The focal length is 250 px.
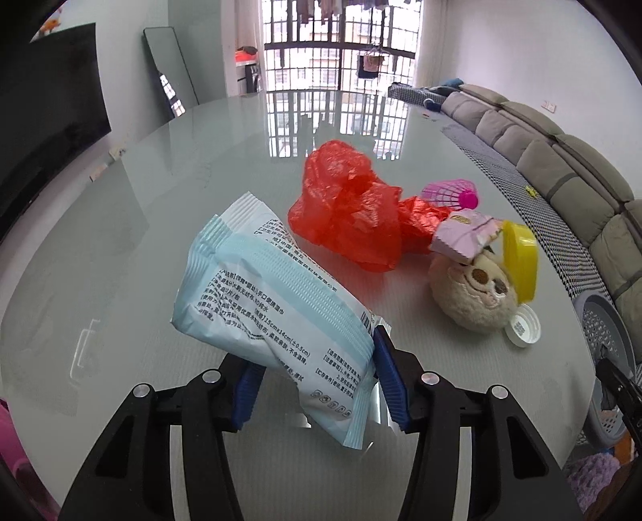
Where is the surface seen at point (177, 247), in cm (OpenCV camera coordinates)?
(-14.3, -2.1, 21.4)

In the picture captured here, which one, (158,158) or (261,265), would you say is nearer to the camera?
(261,265)

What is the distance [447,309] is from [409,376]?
0.320 feet

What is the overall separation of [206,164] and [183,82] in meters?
2.122

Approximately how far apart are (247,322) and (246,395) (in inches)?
1.03

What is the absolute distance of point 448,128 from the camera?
157.3 cm

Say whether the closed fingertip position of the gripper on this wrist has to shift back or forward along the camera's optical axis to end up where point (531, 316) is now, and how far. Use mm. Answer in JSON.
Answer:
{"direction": "forward", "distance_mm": 35}

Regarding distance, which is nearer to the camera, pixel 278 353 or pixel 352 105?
pixel 278 353

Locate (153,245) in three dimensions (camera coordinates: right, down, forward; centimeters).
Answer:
(-17.7, -2.4, 21.5)

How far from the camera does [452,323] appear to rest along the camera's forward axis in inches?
6.64

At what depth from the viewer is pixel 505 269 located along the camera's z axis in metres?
0.141

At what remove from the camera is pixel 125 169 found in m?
0.362

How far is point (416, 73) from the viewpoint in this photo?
2577 millimetres

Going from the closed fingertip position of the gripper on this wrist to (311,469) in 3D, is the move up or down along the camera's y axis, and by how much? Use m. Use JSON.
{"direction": "down", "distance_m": 0.077}

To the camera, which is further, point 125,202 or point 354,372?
point 125,202

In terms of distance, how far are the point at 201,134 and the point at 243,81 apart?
8.649 feet

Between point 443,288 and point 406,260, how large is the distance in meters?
0.061

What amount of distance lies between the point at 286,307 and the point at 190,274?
0.118ft

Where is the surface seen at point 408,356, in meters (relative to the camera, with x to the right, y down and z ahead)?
(0.034, 0.035, 0.088)

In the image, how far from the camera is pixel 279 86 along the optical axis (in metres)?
2.976

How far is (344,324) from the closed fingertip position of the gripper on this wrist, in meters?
0.040

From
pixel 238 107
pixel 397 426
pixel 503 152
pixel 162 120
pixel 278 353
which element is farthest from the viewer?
pixel 162 120

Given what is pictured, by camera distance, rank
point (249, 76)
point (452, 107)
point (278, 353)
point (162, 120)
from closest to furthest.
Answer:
point (278, 353)
point (162, 120)
point (452, 107)
point (249, 76)

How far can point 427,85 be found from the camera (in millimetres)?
2654

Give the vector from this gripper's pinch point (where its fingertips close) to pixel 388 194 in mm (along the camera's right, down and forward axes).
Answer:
(41, -80, 12)

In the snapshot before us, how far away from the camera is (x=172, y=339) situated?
0.152m

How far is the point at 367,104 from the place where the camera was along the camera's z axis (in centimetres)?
65.7
